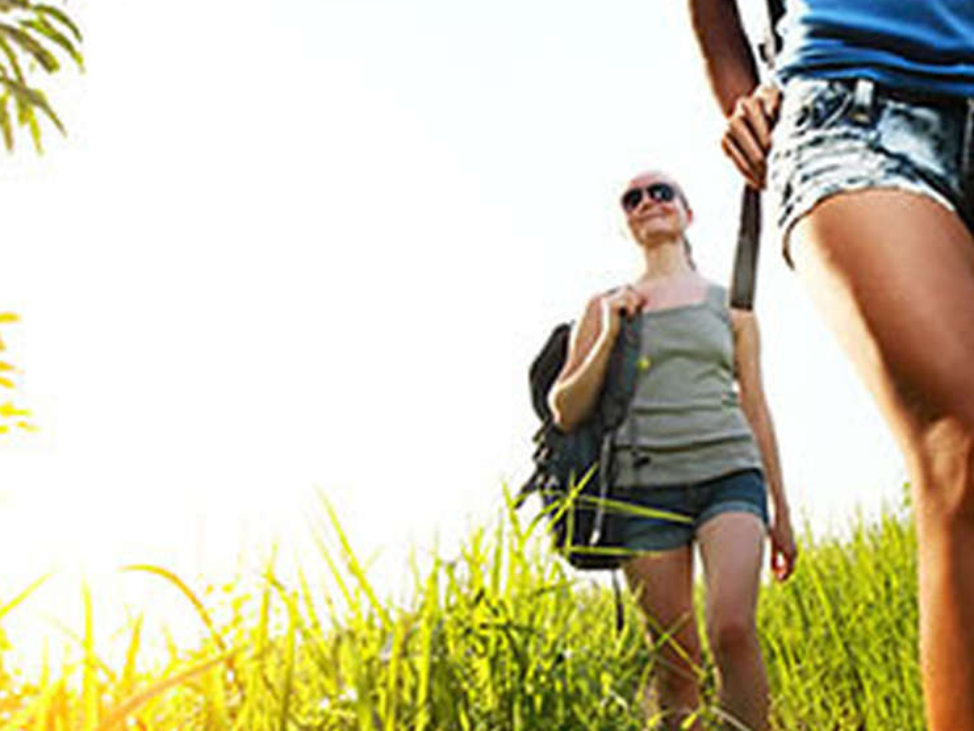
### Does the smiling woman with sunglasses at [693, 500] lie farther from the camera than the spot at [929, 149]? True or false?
True.

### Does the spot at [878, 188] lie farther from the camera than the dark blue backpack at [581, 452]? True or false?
False.

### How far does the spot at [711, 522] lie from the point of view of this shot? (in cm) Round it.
365 cm.

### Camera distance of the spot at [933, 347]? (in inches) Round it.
60 in.

